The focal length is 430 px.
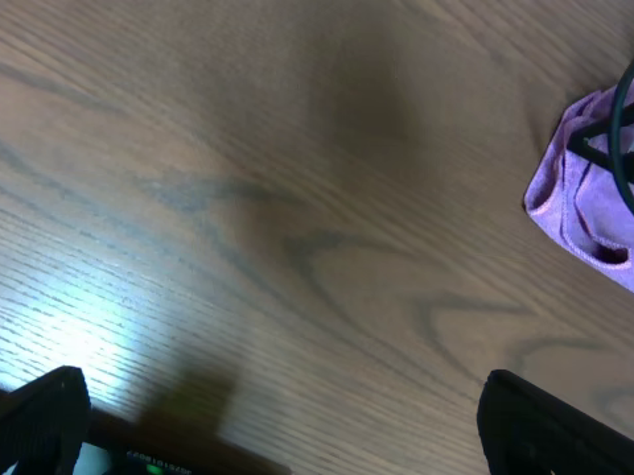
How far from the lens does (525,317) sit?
1.226ft

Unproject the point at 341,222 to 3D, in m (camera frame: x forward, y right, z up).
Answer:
(0.330, 0.018, 0.012)

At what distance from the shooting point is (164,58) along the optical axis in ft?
0.966

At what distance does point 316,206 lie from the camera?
1.064 feet

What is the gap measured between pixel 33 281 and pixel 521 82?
1.345 ft

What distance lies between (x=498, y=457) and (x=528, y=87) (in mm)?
366

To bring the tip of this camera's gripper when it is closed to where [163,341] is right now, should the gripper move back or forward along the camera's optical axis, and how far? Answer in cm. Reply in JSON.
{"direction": "forward", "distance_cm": 19.5}

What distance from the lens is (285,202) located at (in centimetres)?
31.8

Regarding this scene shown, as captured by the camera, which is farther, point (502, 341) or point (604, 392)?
point (604, 392)

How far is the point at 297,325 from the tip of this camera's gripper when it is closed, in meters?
0.226

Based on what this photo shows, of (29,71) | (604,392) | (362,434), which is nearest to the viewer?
(29,71)

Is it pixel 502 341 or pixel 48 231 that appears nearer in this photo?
pixel 48 231

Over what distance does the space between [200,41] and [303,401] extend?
27.4 cm

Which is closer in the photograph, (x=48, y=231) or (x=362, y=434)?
(x=48, y=231)

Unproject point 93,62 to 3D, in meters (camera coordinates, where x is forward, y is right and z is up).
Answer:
(0.281, -0.154, 0.120)

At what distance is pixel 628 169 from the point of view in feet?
0.973

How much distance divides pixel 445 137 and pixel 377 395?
0.211 metres

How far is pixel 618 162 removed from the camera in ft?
0.987

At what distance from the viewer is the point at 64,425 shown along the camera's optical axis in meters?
0.082

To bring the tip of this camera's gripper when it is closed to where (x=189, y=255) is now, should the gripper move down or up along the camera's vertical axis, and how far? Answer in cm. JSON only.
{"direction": "up", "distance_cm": 2.1}

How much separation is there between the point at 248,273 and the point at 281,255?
0.091 ft

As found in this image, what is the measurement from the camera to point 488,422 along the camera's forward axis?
9.6 cm

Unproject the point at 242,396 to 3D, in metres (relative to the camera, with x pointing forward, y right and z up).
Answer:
(0.305, -0.054, -0.115)

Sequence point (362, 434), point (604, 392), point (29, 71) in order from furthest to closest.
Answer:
point (604, 392), point (362, 434), point (29, 71)

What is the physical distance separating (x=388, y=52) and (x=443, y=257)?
169 millimetres

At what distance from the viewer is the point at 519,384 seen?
87mm

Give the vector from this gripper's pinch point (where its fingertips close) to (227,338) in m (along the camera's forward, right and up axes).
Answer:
(0.208, -0.055, -0.038)
